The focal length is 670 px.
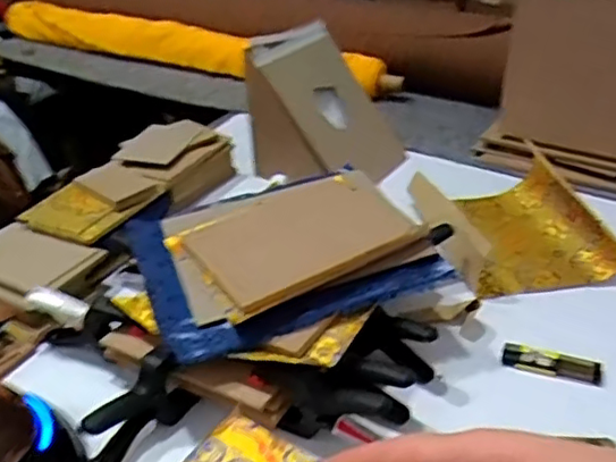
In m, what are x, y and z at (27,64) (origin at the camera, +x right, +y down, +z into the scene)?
(-0.538, -0.320, 1.330)

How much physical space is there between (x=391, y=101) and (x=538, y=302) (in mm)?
502

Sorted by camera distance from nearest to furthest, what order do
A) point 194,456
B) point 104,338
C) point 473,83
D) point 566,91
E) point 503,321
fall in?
point 194,456 < point 104,338 < point 503,321 < point 566,91 < point 473,83

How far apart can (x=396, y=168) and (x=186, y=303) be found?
1.499 feet

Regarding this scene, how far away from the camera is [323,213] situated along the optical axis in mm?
661

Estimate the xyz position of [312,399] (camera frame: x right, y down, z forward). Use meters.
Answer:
(0.003, 0.120, 0.476)

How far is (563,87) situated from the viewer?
101.8 cm

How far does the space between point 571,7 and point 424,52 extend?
1.235 feet

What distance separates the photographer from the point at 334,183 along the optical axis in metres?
0.667

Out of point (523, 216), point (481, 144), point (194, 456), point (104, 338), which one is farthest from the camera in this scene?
point (481, 144)

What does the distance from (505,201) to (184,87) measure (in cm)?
61.4

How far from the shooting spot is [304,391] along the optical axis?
477mm

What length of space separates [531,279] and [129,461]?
412mm

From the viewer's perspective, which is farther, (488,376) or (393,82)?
(393,82)

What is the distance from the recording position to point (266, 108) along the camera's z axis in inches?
32.34

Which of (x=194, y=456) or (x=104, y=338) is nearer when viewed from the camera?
(x=194, y=456)

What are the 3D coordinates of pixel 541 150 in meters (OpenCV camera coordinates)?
(0.289, -0.099, 0.825)

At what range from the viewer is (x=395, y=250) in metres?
0.549

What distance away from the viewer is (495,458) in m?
0.260

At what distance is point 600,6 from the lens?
2.435 feet

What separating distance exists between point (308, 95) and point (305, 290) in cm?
36.7

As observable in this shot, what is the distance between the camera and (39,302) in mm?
581

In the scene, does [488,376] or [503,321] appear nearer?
[488,376]
